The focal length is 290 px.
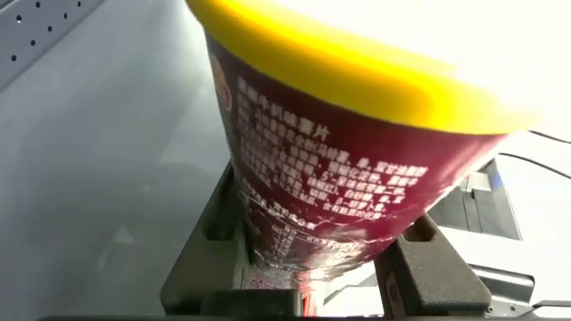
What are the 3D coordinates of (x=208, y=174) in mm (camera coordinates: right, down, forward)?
(-64, 6, 243)

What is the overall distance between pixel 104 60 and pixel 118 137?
108 millimetres

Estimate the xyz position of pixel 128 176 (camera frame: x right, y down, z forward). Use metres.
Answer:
(-0.124, 0.008, 0.232)

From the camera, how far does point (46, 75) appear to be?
0.903 feet

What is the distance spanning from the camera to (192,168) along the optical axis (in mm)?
244

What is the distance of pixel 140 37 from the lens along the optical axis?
12.94 inches

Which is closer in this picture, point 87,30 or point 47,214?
point 47,214

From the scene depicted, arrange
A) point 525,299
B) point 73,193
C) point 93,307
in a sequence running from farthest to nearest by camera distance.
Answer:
point 525,299 → point 73,193 → point 93,307

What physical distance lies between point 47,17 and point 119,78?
0.099 m

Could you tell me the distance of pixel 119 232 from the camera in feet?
0.685

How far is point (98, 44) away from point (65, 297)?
25.7 centimetres

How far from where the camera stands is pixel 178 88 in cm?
29.2

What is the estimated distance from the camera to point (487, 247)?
1.364 ft

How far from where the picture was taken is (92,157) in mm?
236

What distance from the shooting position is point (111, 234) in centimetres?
20.8

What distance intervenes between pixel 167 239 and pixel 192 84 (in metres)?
0.162

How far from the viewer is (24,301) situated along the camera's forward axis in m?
0.179

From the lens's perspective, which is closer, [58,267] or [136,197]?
[58,267]

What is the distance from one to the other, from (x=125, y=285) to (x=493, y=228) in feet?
1.583

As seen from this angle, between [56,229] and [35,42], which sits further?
[35,42]

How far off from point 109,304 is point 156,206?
0.070 meters

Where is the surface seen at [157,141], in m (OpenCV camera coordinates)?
(-0.111, -0.022, 0.254)

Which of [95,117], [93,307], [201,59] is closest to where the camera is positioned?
[93,307]
